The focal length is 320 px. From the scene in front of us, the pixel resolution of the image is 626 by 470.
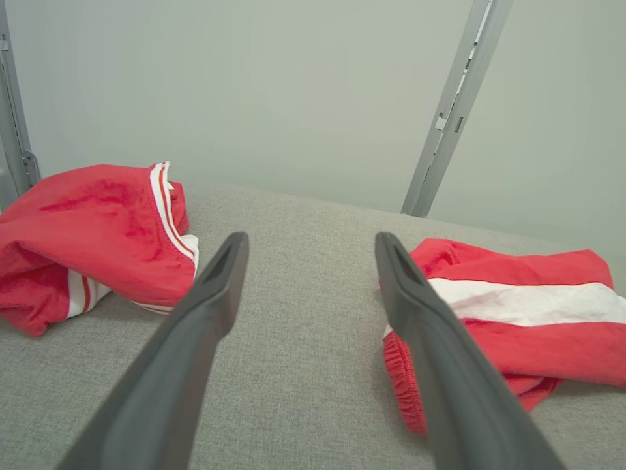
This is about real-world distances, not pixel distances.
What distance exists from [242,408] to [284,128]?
641 millimetres

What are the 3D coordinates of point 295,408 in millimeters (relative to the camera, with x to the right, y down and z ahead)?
(-12, 116, 214)

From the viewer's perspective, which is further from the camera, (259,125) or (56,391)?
(259,125)

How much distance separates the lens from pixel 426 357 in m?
0.07

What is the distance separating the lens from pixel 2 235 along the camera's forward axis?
0.20m

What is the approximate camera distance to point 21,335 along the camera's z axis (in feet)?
0.71

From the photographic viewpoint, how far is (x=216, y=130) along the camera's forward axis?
0.74m

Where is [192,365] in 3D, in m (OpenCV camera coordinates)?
(-0.025, 0.027, 0.066)

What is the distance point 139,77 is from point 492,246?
775mm

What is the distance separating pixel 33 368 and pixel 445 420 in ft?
0.85

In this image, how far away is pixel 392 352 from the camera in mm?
226

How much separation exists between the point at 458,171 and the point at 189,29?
2.270 ft

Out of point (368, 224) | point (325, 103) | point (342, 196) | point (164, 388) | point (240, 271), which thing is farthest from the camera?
point (342, 196)

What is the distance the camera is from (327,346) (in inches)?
10.14

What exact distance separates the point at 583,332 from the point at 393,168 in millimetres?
577

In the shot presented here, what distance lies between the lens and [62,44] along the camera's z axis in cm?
63.7

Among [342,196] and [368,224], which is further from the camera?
[342,196]

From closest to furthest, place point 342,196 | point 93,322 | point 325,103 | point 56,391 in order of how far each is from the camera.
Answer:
point 56,391 → point 93,322 → point 325,103 → point 342,196

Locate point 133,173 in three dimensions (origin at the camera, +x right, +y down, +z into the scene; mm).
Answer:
(-183, -63, 313)

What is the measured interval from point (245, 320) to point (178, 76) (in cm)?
63.9

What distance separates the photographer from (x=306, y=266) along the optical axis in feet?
1.10

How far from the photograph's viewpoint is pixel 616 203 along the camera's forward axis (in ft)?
2.66

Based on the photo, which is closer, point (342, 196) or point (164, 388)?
point (164, 388)
